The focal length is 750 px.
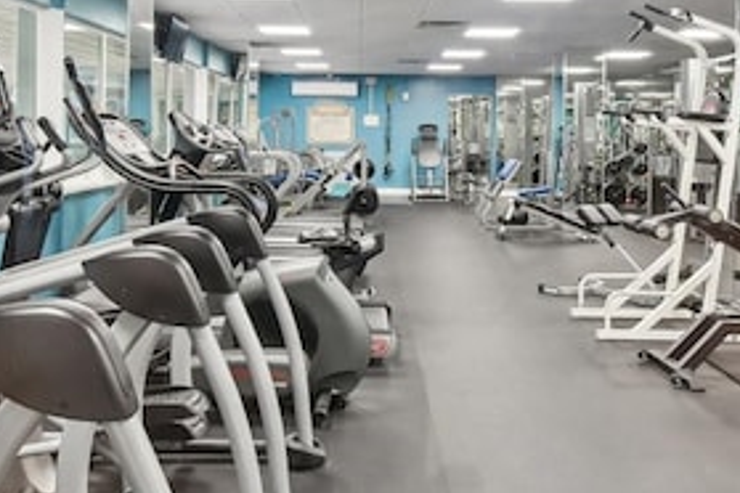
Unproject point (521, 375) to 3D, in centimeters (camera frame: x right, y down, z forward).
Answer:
(80, 65, 412)

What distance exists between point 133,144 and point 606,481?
220cm

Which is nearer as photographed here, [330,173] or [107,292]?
[107,292]

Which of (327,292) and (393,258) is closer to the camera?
(327,292)

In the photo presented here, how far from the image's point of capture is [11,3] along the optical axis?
492 centimetres

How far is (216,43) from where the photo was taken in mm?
10565

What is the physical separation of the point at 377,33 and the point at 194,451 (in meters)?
7.25

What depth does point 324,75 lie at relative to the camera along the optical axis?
1598cm

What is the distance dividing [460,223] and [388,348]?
6.78 metres

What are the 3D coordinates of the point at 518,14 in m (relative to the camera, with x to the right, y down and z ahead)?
(1.54, -2.43, 7.57)

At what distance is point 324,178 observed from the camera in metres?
6.79

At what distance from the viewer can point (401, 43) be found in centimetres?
1029

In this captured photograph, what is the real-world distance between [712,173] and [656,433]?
6.98m

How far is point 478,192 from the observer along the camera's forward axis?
13.0m

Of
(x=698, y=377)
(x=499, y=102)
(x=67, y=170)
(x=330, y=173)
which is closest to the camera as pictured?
(x=67, y=170)

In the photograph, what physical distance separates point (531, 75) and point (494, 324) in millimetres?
10773

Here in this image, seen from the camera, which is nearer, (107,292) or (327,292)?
(107,292)

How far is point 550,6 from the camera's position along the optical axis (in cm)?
707

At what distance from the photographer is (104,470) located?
2.84 meters

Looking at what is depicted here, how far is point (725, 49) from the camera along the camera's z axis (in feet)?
29.9

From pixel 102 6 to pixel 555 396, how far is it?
15.9 ft

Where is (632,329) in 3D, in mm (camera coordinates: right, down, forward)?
(1616, 483, 4754)

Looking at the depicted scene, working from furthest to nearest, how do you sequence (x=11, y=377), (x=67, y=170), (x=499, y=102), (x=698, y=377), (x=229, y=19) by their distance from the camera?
(x=499, y=102)
(x=229, y=19)
(x=698, y=377)
(x=67, y=170)
(x=11, y=377)
